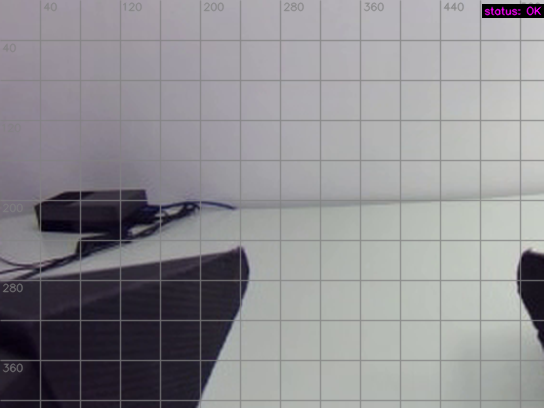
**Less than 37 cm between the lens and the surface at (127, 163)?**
no

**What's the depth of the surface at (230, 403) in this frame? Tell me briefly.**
About 33.9 cm.

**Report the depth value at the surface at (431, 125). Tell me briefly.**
That's 72.4 cm.

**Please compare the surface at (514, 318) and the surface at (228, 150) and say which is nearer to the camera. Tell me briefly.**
Should be the surface at (514, 318).

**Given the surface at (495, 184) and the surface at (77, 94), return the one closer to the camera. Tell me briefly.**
Looks like the surface at (495, 184).

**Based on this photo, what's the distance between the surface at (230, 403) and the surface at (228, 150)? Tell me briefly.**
~57.6 cm

